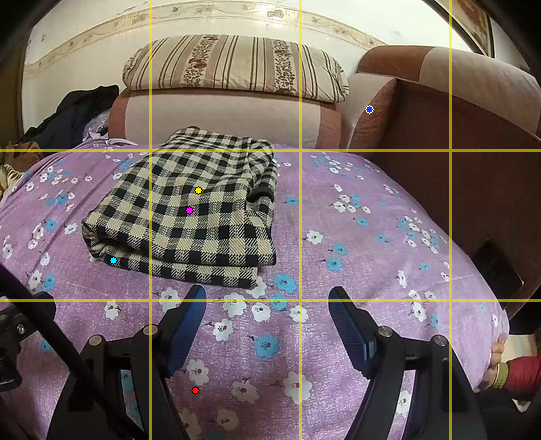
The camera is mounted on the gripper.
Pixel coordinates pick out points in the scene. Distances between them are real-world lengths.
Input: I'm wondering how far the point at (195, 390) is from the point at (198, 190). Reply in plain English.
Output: The distance is about 0.203 m.
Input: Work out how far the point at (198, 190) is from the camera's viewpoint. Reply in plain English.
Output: About 0.230 m from the camera.
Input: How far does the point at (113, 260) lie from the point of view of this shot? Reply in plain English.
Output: Depth: 0.183 m.
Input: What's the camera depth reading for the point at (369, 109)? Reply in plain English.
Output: Close to 0.569 m.
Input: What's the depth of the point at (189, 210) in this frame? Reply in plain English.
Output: The camera is 0.217 m from the point at (189, 210).
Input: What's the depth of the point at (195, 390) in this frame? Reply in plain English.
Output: Its depth is about 0.113 m.
